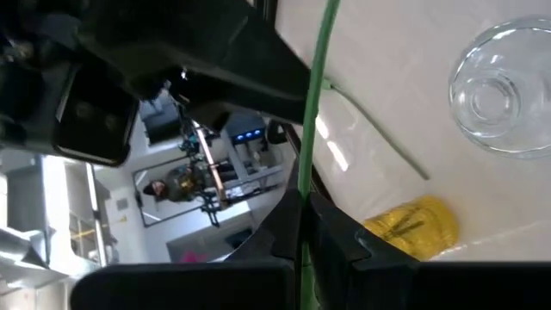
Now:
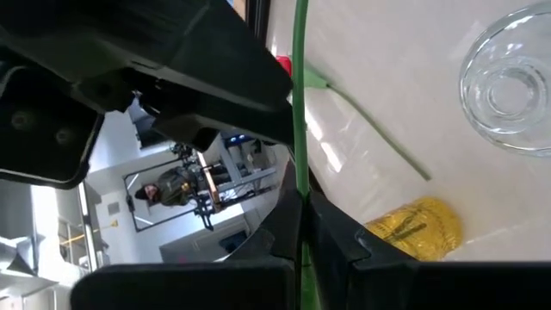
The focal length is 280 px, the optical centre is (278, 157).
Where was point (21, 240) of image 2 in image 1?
[33, 234]
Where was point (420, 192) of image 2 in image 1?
[419, 191]
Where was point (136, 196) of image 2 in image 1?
[144, 192]
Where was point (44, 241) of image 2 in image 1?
[55, 234]
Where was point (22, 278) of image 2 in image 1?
[35, 270]
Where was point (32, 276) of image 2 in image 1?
[44, 269]
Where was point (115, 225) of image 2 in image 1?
[124, 220]
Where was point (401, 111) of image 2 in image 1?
[402, 113]
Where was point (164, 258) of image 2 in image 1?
[170, 254]
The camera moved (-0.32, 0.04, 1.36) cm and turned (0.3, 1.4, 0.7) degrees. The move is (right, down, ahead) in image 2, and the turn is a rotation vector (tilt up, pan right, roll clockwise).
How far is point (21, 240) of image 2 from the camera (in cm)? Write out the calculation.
Match in image 1: (33, 234)
Lens distortion: small
With the camera's turn undone = (33, 234) rotated by (-0.3, -1.4, -0.7) degrees = (21, 240)
Parallax in x = 21 − 21 = 0 px, too small to triangulate
Estimated depth ≈ 304.5 cm
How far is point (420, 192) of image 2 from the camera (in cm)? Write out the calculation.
Match in image 1: (419, 191)
Lens distortion: small
With the camera's turn undone = (419, 191) rotated by (-0.3, -1.4, -0.7) degrees = (411, 190)
Parallax in x = 411 − 420 = -9 px, too small to triangulate
Estimated depth ≈ 31.8 cm
